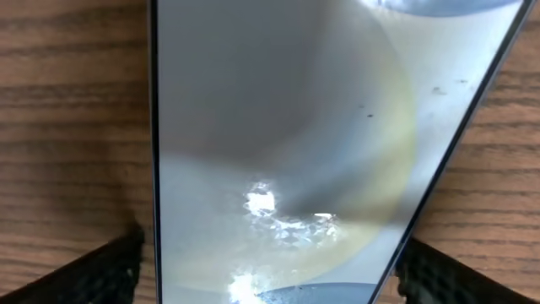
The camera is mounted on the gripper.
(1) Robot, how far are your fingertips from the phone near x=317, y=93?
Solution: roughly 5.8 cm
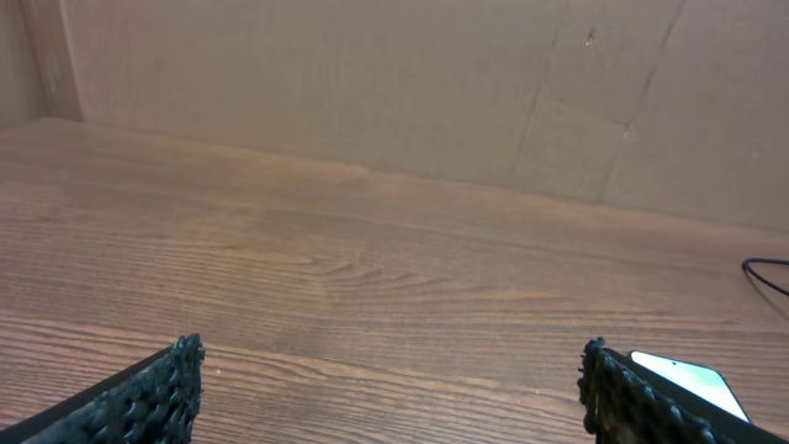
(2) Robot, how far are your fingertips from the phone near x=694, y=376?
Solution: roughly 34.7 cm
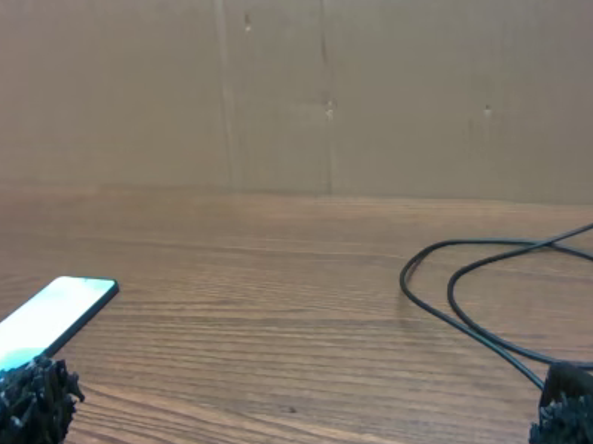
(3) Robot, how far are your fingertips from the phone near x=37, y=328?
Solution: roughly 40.7 cm
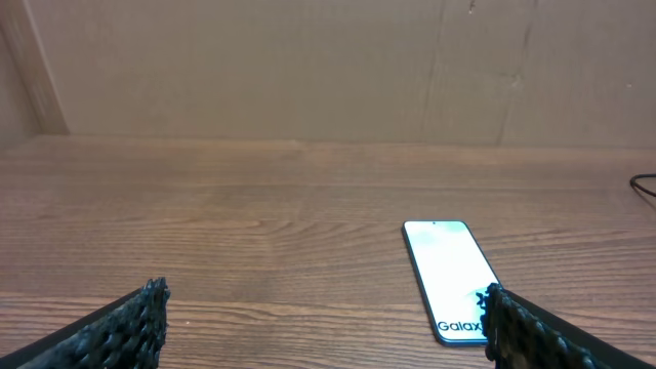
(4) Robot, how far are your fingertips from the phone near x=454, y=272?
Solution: roughly 26.6 cm
